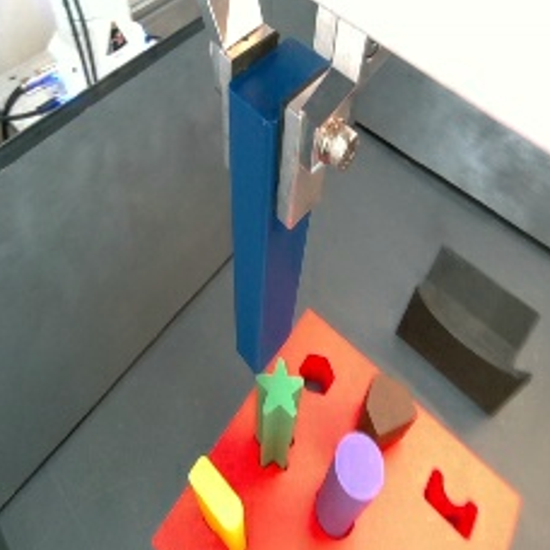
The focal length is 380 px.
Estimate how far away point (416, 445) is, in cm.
35.1
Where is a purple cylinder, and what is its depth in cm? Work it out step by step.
Position in the image: (355, 476)
Opposite edges: (327, 477), (374, 496)
Span in pixels = sqrt((374 - 327)**2 + (496 - 477)**2) = 51 px
Actual span ~ 3.2 cm
Depth = focal length * actual span / span in pixels = 380 * 3.2 / 51 = 23.8 cm
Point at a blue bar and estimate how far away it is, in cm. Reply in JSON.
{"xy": [266, 254], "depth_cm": 16.5}
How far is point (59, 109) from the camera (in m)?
0.402
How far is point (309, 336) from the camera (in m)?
0.406
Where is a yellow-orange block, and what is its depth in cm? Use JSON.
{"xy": [223, 510], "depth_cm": 23.6}
